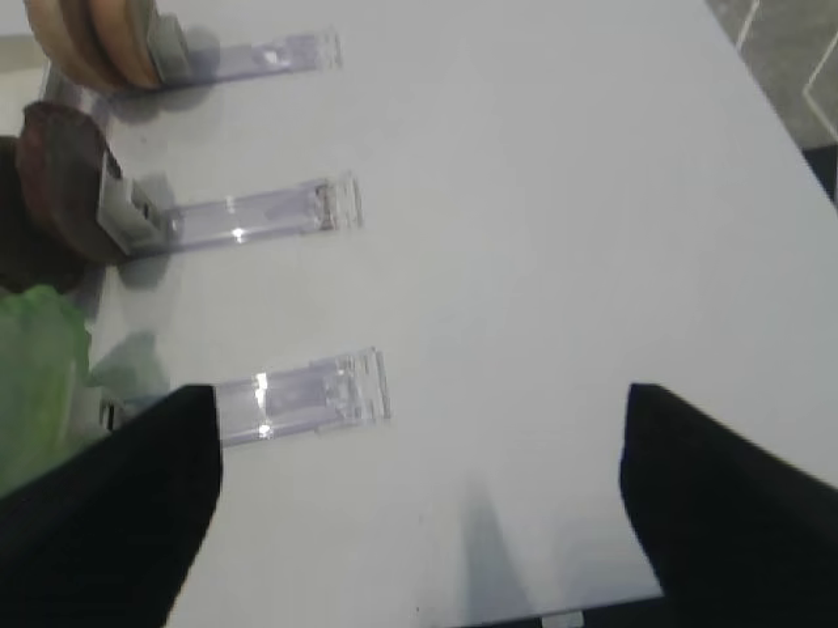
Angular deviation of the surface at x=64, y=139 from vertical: 2°
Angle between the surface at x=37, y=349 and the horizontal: 82°
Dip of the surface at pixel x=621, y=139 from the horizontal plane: 0°
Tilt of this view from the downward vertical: 29°
